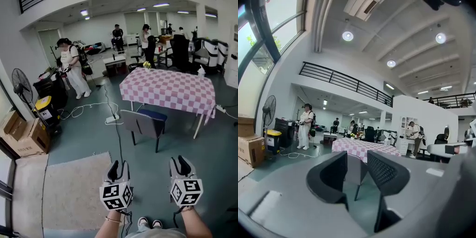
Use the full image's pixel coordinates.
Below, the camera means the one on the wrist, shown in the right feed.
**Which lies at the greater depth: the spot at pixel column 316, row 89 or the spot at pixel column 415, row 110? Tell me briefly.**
The spot at pixel column 415, row 110 is further away.

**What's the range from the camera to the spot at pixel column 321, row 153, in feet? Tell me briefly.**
Its depth is about 6.6 ft.

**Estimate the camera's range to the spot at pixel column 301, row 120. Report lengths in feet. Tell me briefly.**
Approximately 6.0 ft.

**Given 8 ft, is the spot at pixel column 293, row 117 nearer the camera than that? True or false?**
False.

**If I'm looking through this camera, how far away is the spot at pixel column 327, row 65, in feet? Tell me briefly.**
9.8 ft or so.

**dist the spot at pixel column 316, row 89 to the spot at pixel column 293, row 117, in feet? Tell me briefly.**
Straight line: 7.2 ft.

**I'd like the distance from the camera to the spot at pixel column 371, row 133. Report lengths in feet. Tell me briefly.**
The camera is 10.2 ft from the spot at pixel column 371, row 133.

